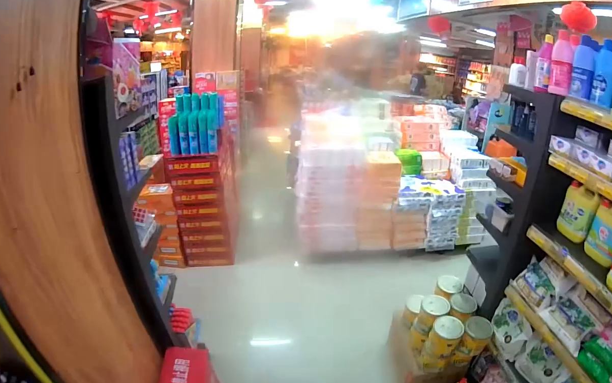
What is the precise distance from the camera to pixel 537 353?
890 mm

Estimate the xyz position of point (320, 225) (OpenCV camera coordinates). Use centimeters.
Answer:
(10.7, 24.8, 226.6)

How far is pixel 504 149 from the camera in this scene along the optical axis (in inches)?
173.22

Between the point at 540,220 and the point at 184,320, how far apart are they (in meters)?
1.561

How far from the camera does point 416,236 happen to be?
8.008 ft

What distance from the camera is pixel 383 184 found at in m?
2.225

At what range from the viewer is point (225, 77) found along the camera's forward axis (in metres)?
3.572

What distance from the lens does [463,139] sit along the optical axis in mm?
2618

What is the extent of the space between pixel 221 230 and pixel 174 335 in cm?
117.8

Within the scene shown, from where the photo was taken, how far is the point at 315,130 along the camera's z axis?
2311 millimetres

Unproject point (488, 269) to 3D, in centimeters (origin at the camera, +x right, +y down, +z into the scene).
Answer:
(80.8, 35.4, 119.8)

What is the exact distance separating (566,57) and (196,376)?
1819 mm

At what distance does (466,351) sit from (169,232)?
231.0cm

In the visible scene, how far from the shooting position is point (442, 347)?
1.247 metres

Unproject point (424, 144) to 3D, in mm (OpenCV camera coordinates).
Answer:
(1088, -446, 2727)

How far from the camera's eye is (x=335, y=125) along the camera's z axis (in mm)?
2337
